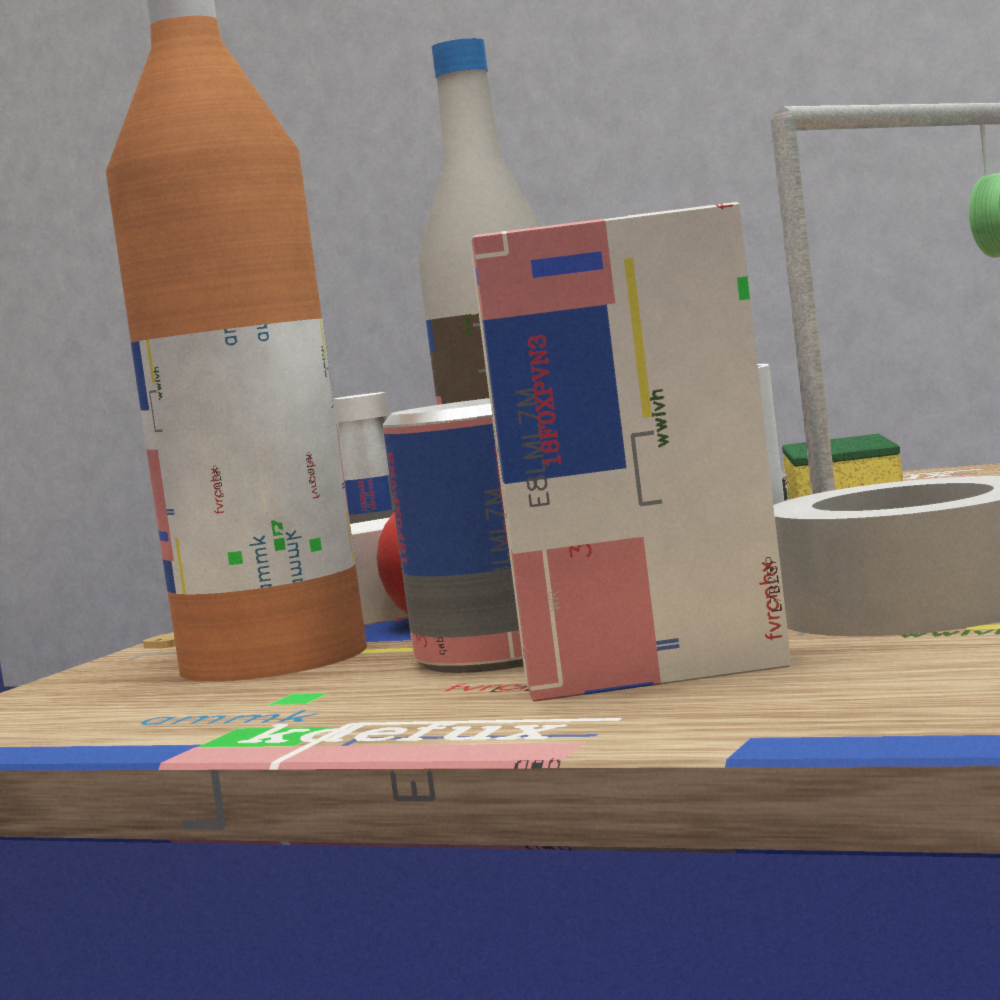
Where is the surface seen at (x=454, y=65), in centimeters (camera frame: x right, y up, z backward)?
(-2.5, 24.1, -97.4)

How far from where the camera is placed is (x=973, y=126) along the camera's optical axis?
12.976ft

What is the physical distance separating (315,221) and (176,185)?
14.310ft

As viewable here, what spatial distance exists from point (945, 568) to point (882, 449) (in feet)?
1.34

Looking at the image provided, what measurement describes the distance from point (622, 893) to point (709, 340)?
2.59 metres

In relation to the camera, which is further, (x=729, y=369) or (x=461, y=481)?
(x=461, y=481)

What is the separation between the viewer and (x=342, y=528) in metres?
0.81

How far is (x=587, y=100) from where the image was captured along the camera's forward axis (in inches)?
177.05

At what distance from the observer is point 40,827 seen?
0.66 metres

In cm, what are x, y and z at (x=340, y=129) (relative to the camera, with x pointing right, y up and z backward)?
(-45.0, 104.5, -495.3)

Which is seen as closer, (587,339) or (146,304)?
(587,339)

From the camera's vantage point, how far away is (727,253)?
0.65 meters

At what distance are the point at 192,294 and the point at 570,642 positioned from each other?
24.0 cm

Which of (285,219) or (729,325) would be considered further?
(285,219)

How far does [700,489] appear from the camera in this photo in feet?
2.15

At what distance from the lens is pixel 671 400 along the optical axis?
0.65 meters

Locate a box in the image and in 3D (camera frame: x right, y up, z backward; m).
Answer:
[631, 450], at (0.049, 0.018, -0.653)

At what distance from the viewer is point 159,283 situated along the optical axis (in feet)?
2.52
